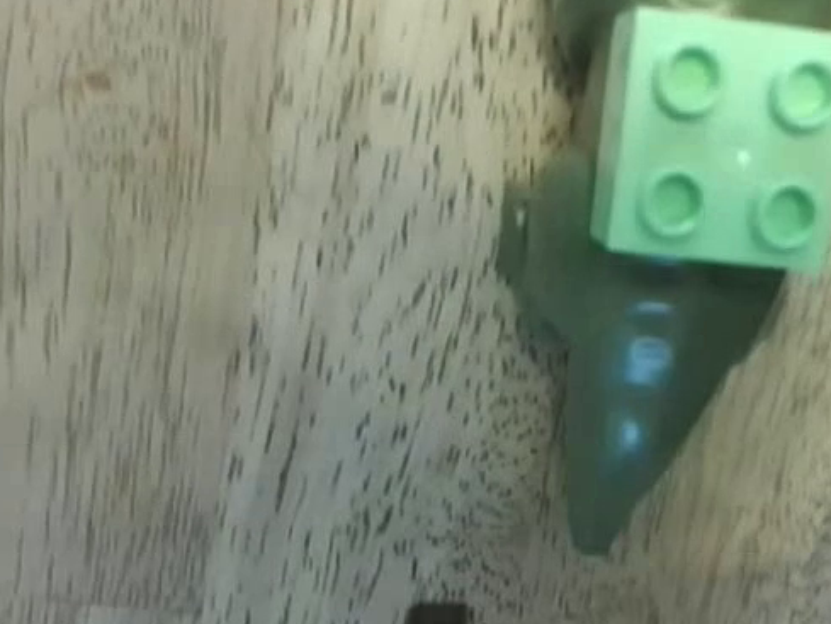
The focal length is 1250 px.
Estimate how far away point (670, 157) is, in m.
0.168
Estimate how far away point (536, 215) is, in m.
0.216
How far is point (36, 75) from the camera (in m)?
0.214
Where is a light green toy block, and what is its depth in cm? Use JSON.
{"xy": [729, 90], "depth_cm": 16.7}
